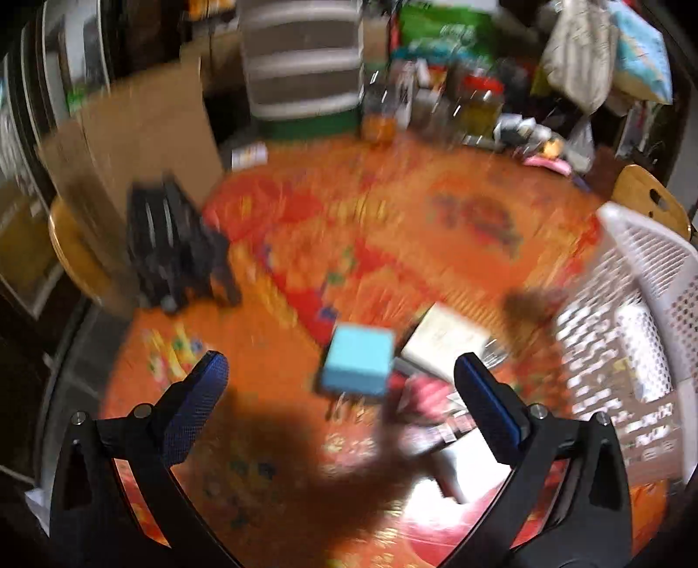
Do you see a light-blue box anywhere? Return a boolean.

true

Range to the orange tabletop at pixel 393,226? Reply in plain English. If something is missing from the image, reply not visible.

Its depth is about 11.8 inches.

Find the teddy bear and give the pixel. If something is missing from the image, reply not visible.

not visible

